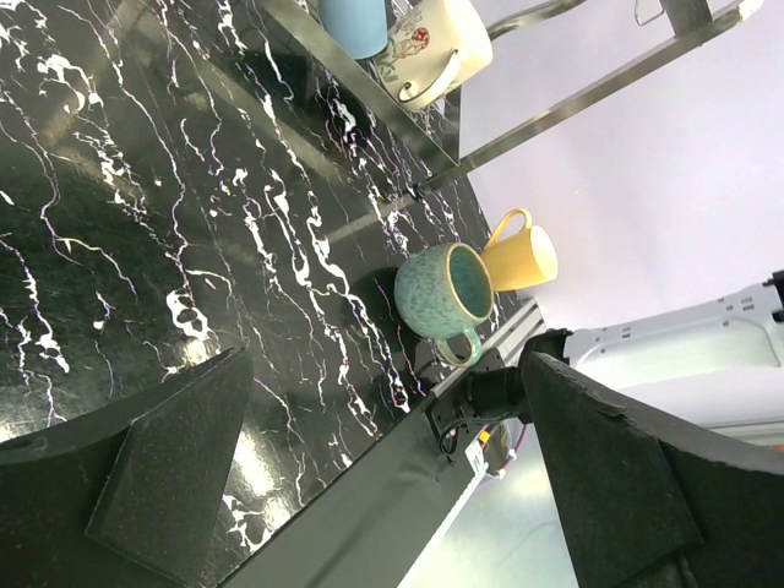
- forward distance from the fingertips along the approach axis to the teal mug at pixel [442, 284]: 0.256 meters
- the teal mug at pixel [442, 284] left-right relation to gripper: right
